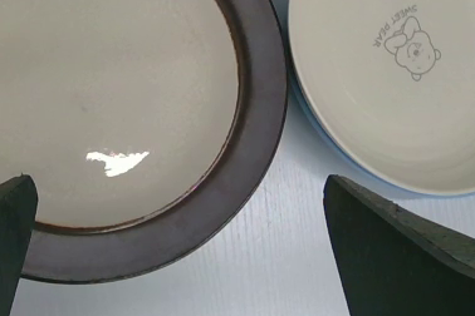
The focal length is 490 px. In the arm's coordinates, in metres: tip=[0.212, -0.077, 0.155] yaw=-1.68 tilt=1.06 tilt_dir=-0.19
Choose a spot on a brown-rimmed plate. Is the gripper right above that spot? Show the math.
Brown-rimmed plate: pixel (25, 98)
Going straight down, the gripper lands at: (149, 199)
Offset right in the image ~ -0.068 m
Offset up in the image ~ 0.055 m
Image right, in the arm's axes = (cos(yaw), sin(yaw)) = (cos(-1.68), sin(-1.68)) = (-0.109, -0.994)
Image up, in the arm's axes = (-sin(yaw), cos(yaw)) = (0.994, -0.109)
Move = offset right * image right + offset up * image up = -0.068 * (-0.109, -0.994) + 0.055 * (0.994, -0.109) = (0.062, 0.062) m
New position = tip + move = (0.212, -0.077) + (0.062, 0.062) = (0.274, -0.015) m
Distance to move = sqrt(0.062**2 + 0.062**2) = 0.088 m
Lined up (within 0.02 m)? 0.088 >= 0.02, so no
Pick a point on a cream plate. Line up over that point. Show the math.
Cream plate: pixel (425, 42)
Going straight down, the gripper lands at: (149, 199)
Offset right in the image ~ 0.190 m
Offset up in the image ~ 0.109 m
Image right, in the arm's axes = (cos(yaw), sin(yaw)) = (cos(-1.68), sin(-1.68)) = (-0.109, -0.994)
Image up, in the arm's axes = (-sin(yaw), cos(yaw)) = (0.994, -0.109)
Move = offset right * image right + offset up * image up = 0.190 * (-0.109, -0.994) + 0.109 * (0.994, -0.109) = (0.088, -0.201) m
New position = tip + move = (0.212, -0.077) + (0.088, -0.201) = (0.300, -0.278) m
Distance to move = sqrt(0.088**2 + (-0.201)**2) = 0.219 m
Lined up before the move (within 0.02 m)? 0.219 >= 0.02, so no
